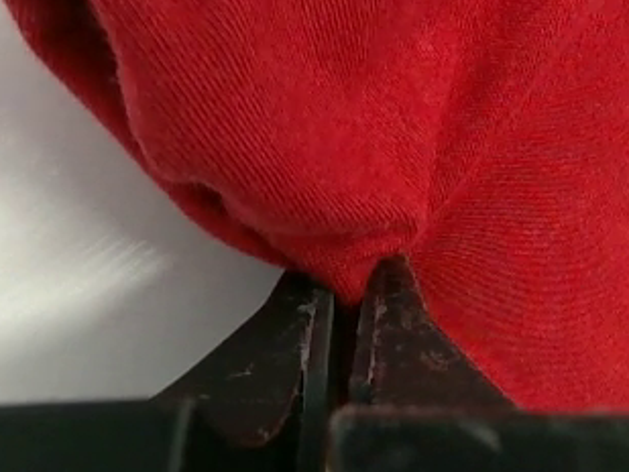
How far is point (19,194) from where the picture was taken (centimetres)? About 12.4 cm.
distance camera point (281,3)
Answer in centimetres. About 10.8 cm.
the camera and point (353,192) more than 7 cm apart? Yes.
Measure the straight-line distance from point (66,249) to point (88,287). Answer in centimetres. About 0.7 cm.
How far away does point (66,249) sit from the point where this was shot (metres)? About 0.129 m.
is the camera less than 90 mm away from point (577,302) No.
